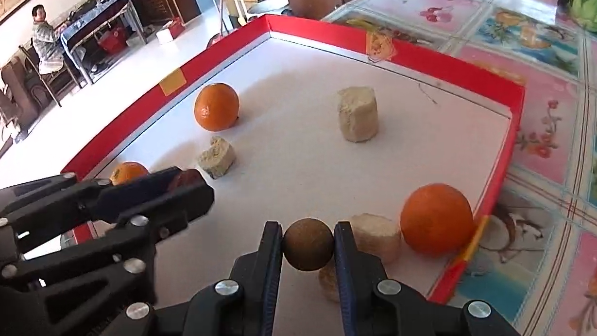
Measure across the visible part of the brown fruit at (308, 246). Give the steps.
Real size ~ 2.0 cm
Opposite edges: (308, 218), (308, 271)
Apparent size = 271 - 218 = 53 px
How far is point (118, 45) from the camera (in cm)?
312.7
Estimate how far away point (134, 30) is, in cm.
317.8
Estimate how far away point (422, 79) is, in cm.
21.2
